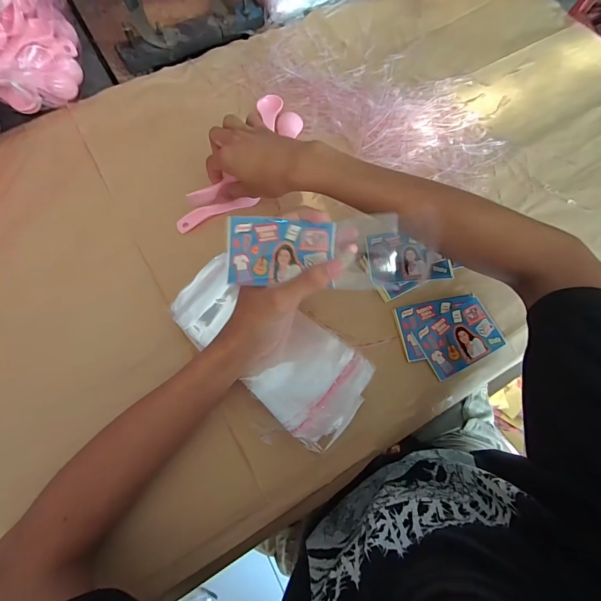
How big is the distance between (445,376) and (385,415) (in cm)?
7.5

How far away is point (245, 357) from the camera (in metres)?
0.298

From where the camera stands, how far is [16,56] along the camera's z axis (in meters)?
0.419

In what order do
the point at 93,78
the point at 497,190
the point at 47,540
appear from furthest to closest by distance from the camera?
the point at 93,78
the point at 497,190
the point at 47,540

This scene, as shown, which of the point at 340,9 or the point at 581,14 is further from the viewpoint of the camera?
the point at 581,14

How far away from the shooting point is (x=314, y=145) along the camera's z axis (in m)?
0.334

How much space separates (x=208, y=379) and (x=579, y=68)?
0.683 metres

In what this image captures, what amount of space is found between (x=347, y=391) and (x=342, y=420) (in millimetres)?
27

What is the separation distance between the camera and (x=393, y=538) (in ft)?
0.921

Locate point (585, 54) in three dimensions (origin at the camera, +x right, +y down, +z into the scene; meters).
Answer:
(0.437, -0.377, 0.508)

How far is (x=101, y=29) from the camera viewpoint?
0.548 metres

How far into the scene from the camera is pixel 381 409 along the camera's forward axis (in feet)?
1.145

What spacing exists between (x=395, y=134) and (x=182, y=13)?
1.445ft

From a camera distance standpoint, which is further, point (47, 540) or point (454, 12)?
point (454, 12)

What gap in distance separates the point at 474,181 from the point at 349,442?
356mm

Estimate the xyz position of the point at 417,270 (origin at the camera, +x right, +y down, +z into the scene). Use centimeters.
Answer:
(13.3, -3.4, 37.6)

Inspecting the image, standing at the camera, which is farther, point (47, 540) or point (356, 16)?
point (356, 16)

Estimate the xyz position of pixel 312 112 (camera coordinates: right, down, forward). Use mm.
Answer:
(17, -261, 460)

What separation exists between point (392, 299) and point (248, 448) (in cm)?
21.9

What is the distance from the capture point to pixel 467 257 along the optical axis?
0.292m

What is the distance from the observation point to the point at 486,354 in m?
0.357

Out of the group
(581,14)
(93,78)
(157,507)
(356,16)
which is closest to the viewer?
(157,507)

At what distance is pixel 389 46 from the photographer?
20.62 inches
